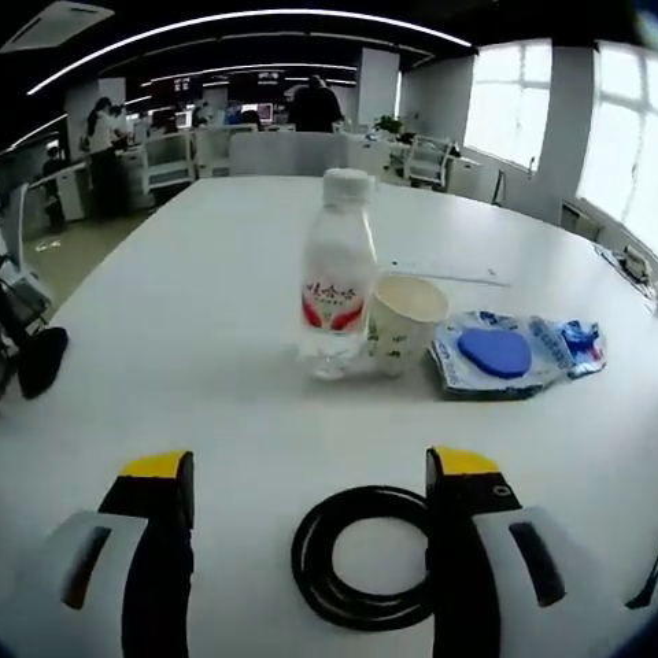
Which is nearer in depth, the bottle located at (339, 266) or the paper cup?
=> The bottle
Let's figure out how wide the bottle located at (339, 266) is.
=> ~4.8cm
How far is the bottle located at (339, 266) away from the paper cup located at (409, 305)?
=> ~9.8cm
